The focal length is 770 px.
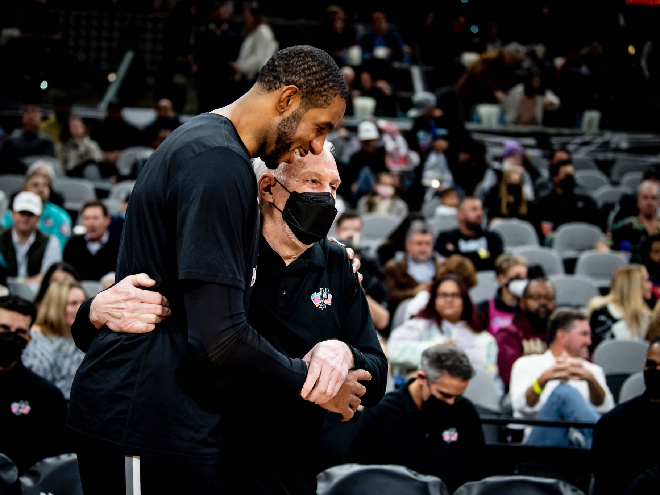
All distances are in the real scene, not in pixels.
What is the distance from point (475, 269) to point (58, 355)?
3.98 metres

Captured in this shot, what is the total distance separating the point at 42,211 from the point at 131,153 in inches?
117

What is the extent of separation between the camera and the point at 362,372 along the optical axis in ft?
7.05

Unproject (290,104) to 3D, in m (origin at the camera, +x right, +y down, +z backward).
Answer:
(-0.10, -0.35, -1.92)

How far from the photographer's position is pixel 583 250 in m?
8.45

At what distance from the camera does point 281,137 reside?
1.94 meters

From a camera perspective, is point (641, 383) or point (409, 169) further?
point (409, 169)

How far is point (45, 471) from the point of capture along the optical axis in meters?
3.27

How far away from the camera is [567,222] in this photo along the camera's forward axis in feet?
29.4

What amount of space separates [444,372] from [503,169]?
18.4 feet

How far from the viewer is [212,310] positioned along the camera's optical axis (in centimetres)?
176

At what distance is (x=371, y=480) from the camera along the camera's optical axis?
3.32 meters

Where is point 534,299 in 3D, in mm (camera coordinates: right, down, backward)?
(1543, 390, -5856)

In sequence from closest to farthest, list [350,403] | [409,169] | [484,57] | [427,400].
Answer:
[350,403]
[427,400]
[409,169]
[484,57]

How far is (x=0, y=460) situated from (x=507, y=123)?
10.8m

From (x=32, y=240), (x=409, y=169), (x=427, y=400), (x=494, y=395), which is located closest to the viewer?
(x=427, y=400)

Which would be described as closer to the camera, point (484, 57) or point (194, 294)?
point (194, 294)

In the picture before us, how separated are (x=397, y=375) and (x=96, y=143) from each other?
7073 millimetres

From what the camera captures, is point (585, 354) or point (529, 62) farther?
point (529, 62)

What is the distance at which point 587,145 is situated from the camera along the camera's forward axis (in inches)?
508

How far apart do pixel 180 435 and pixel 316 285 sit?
0.70m

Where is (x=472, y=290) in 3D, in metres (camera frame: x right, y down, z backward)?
(1.24, 0.38, -6.76)

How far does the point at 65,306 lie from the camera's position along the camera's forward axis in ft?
17.1
